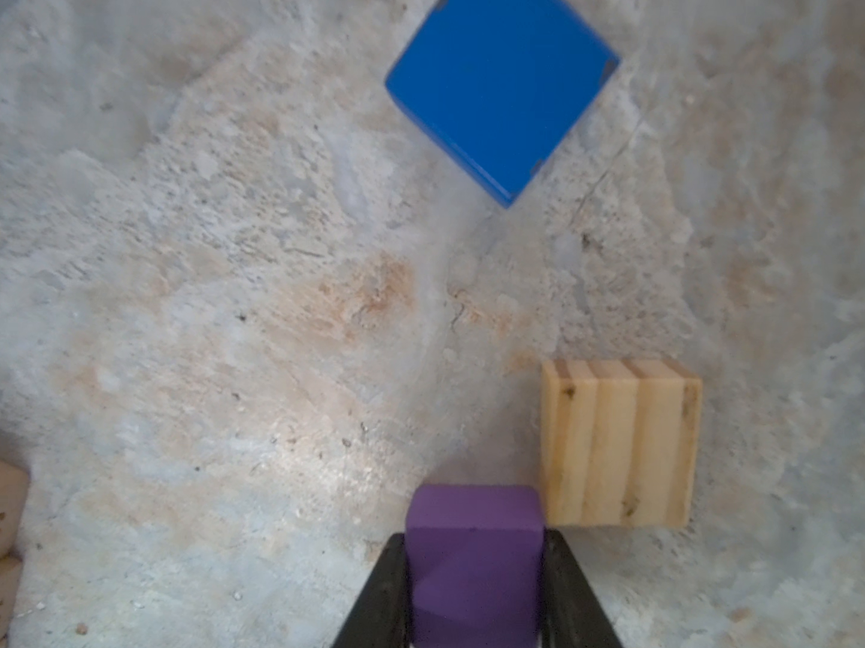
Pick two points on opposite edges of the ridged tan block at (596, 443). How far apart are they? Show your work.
Actual size ≈ 3.1 cm
Endpoints: (542, 443), (696, 443)
Size in the image = 696 - 542 = 154 px
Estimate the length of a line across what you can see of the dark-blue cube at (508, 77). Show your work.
Actual size ≈ 3.0 cm
Endpoints: (429, 15), (571, 126)
Size in the image = sqrt((571 - 429)^2 + (126 - 15)^2) = 180 px
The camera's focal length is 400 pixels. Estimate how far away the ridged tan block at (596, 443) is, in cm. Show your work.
Depth = focal length * actual size / size in the image = 400 * 3.1 / 154 = 8.1 cm
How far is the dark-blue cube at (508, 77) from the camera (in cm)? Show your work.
Depth = focal length * actual size / size in the image = 400 * 3.0 / 180 = 6.7 cm
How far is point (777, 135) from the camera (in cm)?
8.3
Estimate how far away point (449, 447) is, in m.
0.098
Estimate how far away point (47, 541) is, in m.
0.107
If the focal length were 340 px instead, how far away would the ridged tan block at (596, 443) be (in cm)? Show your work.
Depth = focal length * actual size / size in the image = 340 * 3.1 / 154 = 6.8 cm
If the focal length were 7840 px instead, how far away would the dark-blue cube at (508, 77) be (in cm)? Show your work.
Depth = focal length * actual size / size in the image = 7840 * 3.0 / 180 = 130.7 cm
